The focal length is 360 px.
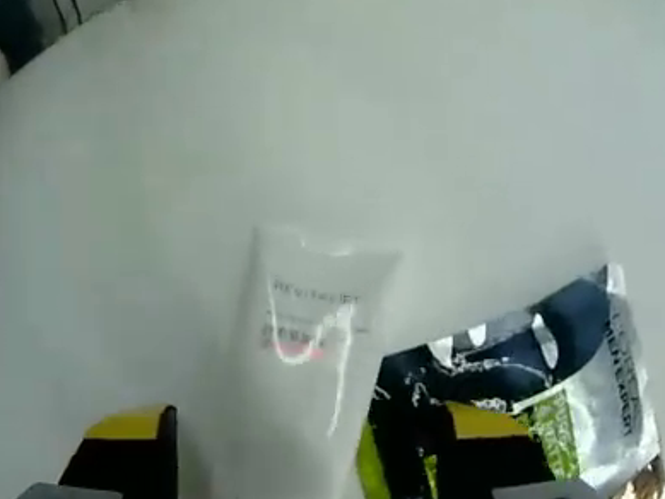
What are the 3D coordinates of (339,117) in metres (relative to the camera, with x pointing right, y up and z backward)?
(0.004, 0.065, -0.169)

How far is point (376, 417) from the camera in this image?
127 millimetres

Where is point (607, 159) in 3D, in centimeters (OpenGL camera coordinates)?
(17.3, 5.5, -17.3)

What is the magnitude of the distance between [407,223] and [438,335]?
49 millimetres

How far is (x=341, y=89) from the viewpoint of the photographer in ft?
0.574

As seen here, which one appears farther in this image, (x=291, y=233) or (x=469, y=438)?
(x=291, y=233)

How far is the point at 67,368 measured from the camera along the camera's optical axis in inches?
4.99

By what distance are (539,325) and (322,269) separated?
0.098m

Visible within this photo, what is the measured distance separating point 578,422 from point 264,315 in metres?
0.152

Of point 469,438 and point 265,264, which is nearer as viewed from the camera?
point 469,438

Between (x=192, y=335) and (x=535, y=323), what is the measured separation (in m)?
0.145

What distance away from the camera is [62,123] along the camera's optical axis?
167 millimetres

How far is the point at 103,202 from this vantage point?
0.498ft

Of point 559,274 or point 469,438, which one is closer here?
point 469,438

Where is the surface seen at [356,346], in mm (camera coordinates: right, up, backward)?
(9, -37, -136)

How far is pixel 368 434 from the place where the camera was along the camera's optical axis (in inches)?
4.92

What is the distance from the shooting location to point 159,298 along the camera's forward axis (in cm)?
13.9

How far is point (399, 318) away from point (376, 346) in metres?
0.014

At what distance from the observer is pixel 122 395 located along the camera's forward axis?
12.5 centimetres

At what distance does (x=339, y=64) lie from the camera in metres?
0.181

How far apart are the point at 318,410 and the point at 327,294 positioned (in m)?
0.046
